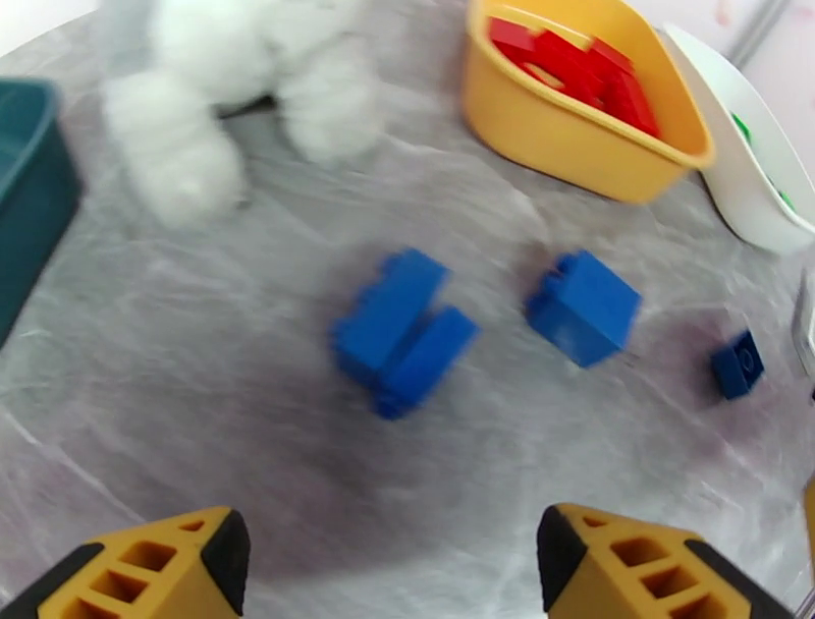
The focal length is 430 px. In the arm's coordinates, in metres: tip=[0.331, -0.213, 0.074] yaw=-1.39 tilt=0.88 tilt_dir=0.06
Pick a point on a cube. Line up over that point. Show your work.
Cube: pixel (585, 306)
Spot straight below the gripper: (373, 512)
Error right in the picture ≈ 0.082 m
Error up in the picture ≈ 0.077 m
Picture right, in the arm's axes = (cos(yaw), sin(yaw)) = (cos(-1.39), sin(-1.39)) = (0.180, -0.984)
Picture up, in the arm's axes = (-sin(yaw), cos(yaw)) = (0.984, 0.180)
Move = error right × picture right + error up × picture up = 0.082 × (0.180, -0.984) + 0.077 × (0.984, 0.180) = (0.091, -0.067) m
New position = tip + move = (0.331, -0.213) + (0.091, -0.067) = (0.422, -0.280) m
Distance to move = √(0.091² + (-0.067)²) = 0.113 m
Lined up already (within 0.02 m)? 0.113 ≥ 0.02, so no
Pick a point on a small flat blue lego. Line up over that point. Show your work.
Small flat blue lego: pixel (739, 363)
Spot straight below the gripper: (373, 512)
Error right in the picture ≈ 0.213 m
Error up in the picture ≈ 0.058 m
Picture right, in the arm's axes = (cos(yaw), sin(yaw)) = (cos(-1.39), sin(-1.39)) = (0.180, -0.984)
Picture up, in the arm's axes = (-sin(yaw), cos(yaw)) = (0.984, 0.180)
Move = error right × picture right + error up × picture up = 0.213 × (0.180, -0.984) + 0.058 × (0.984, 0.180) = (0.095, -0.199) m
New position = tip + move = (0.331, -0.213) + (0.095, -0.199) = (0.426, -0.412) m
Distance to move = √(0.095² + (-0.199)²) = 0.221 m
Lined up already (within 0.02 m)? 0.221 ≥ 0.02, so no
